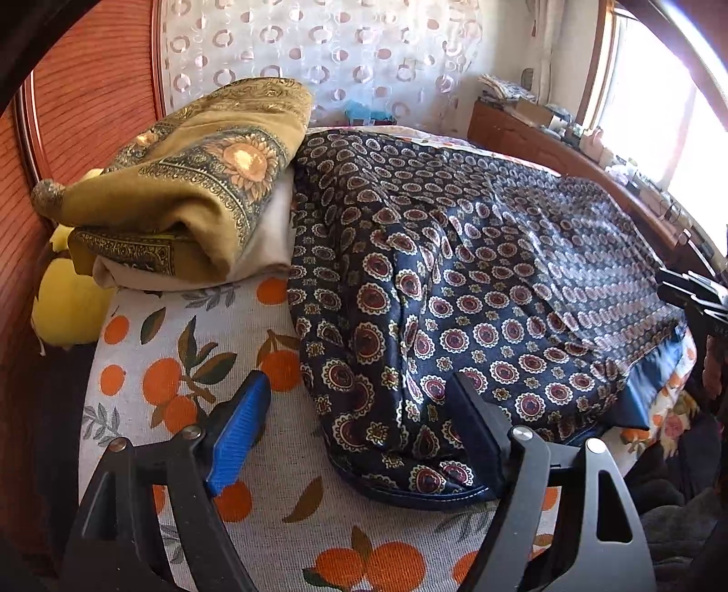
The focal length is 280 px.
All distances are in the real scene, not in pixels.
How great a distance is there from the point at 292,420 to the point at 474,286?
0.428 ft

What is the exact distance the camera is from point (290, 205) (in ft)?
0.64

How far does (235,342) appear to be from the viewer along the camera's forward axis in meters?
0.13

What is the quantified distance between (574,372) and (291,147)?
0.838 feet

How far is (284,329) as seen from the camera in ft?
0.45

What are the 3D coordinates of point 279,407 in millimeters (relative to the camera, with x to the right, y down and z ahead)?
(-34, 45, 113)

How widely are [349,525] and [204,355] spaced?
10.3 cm

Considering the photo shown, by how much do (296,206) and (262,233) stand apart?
0.199 feet

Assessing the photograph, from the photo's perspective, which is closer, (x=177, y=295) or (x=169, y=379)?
(x=169, y=379)

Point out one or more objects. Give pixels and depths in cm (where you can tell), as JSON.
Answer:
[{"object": "yellow plush", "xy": [68, 310]}, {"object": "folded mustard-gold blanket", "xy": [182, 205], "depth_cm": 10.6}, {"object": "orange-print sheet", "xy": [159, 364], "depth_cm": 11.5}, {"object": "cluttered wooden sideboard", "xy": [569, 150], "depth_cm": 108.2}, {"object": "wooden panel", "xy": [91, 91]}]

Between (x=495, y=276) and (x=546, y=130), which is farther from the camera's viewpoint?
(x=546, y=130)

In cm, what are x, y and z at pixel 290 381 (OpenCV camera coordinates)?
(-3.1, 3.5, 12.1)

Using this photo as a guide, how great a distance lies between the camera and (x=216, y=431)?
7.2 cm

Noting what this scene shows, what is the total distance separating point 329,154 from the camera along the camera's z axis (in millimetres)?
205

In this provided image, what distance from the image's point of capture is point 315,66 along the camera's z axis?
1374 mm

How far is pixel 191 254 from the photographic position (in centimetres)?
12.8

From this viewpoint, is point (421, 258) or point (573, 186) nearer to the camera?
point (421, 258)

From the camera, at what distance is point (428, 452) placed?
0.307 ft
